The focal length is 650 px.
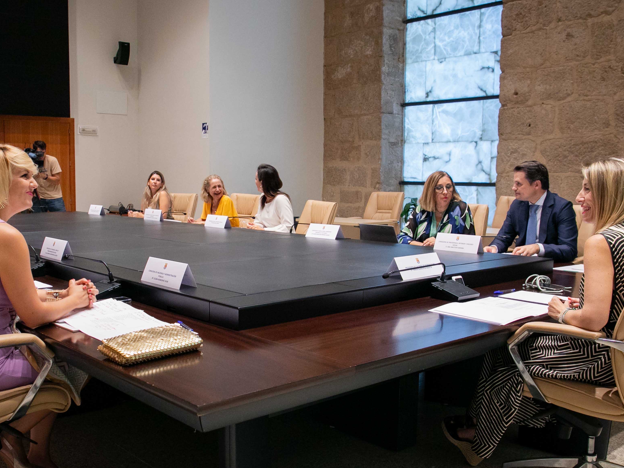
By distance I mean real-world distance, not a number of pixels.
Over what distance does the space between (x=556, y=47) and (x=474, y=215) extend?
2.35 m

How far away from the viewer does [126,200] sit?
8963 millimetres

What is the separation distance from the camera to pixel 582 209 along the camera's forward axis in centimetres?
234

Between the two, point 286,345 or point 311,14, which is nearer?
point 286,345

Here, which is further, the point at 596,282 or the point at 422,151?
the point at 422,151

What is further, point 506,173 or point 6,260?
point 506,173

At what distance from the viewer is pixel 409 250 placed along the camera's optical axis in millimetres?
3512

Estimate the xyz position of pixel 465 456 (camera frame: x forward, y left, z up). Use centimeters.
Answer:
(246, -57, -83)

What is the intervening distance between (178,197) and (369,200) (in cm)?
210

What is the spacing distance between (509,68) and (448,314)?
16.7 feet

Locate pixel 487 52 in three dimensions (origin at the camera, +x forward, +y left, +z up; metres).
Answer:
(7.56, -1.96, 2.04)

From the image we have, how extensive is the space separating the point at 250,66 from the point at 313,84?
3.49 feet

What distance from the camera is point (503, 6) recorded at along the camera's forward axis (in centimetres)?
668

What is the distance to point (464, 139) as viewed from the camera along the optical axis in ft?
26.0

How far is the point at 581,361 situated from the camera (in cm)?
207

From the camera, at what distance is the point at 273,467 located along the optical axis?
7.92 ft

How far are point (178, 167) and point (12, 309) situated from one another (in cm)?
631

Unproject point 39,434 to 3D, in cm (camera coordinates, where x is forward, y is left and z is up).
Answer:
(213, 94, -69)

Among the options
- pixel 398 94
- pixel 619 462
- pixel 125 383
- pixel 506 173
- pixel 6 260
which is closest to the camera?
pixel 125 383

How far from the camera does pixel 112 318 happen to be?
1972mm

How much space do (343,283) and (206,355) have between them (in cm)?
79

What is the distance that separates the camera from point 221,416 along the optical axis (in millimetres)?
1348

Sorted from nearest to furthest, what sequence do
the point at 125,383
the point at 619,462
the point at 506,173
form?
the point at 125,383 < the point at 619,462 < the point at 506,173
